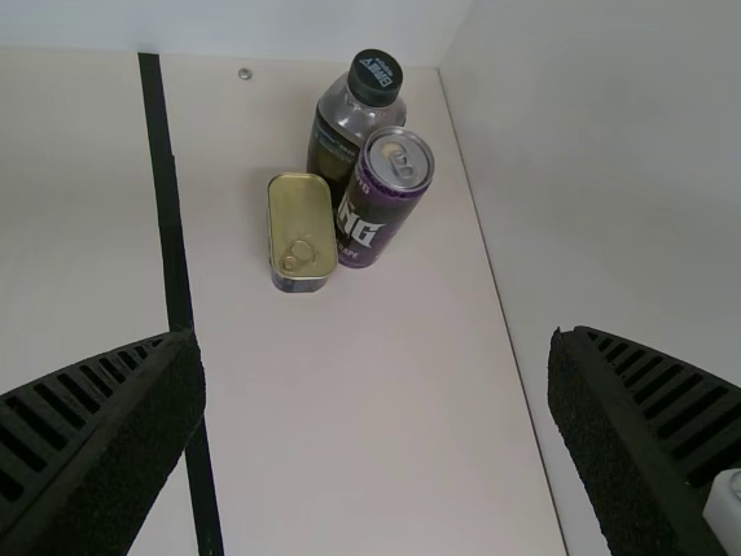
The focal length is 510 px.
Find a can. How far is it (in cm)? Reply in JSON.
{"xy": [395, 162], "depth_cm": 37.3}
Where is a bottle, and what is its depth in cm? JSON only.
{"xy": [362, 103], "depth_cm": 38.3}
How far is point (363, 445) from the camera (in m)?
0.453
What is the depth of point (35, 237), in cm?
41.5
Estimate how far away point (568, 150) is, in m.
0.433
